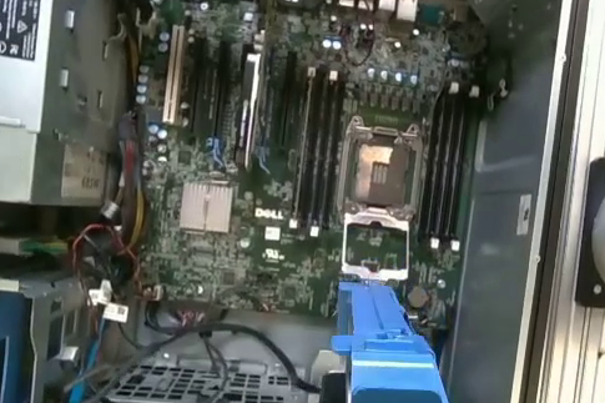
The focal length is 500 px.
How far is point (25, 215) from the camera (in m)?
0.385
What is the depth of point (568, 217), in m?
0.535
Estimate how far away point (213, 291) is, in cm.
46.7
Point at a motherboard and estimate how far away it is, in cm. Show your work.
Position in the image: (309, 135)
Edges: (287, 313), (317, 8)
Apparent size = √((317 − 287)² + (313 − 8)²) = 306 px
True size ≈ 28.9 cm
Distance from the camera = focal length × true size ÷ apparent size = 500 × 28.9 ÷ 306 = 47.2 cm
